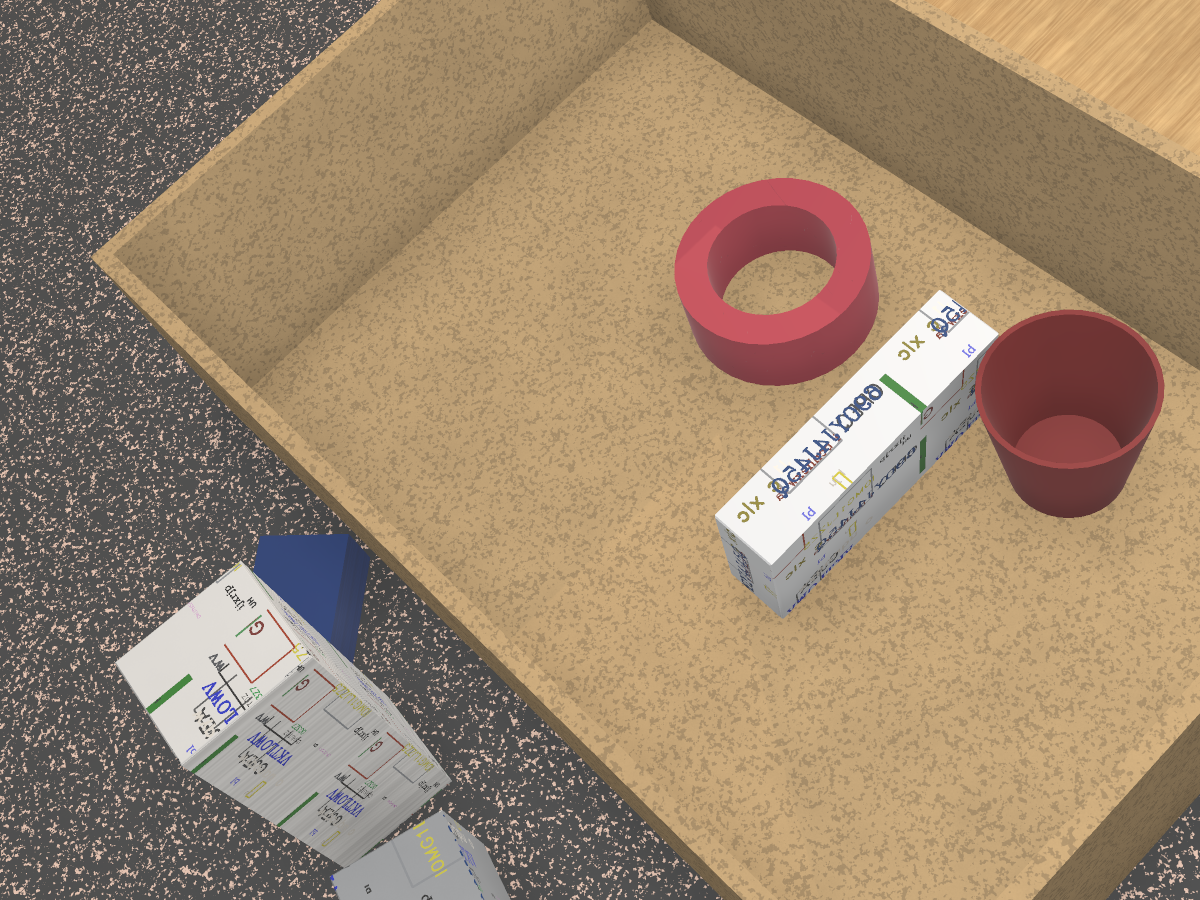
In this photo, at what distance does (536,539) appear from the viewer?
0.959 m

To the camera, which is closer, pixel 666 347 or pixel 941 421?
pixel 941 421

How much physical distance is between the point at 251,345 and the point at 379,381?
0.084m

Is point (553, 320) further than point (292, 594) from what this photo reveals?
Yes

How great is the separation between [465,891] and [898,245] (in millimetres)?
461

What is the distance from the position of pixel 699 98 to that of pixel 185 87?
39.4cm

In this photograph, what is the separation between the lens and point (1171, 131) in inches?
73.76

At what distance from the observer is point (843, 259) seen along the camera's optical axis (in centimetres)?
93.9

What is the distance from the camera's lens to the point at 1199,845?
0.796 meters

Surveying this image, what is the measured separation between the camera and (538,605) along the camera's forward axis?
0.939 metres

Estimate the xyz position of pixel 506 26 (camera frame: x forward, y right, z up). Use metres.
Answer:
(1.028, -0.059, 0.266)

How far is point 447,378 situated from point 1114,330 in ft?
1.333

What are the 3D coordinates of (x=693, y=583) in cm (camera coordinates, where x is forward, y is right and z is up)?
(92.2, 5.3, -7.5)

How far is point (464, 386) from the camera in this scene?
102.1 cm

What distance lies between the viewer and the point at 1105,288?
0.919 metres

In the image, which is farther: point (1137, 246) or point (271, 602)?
point (1137, 246)

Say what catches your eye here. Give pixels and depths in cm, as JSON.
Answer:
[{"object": "cup", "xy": [1069, 407], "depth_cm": 90.4}, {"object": "box", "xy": [281, 719], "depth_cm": 75.3}]

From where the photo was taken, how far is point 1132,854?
0.767m
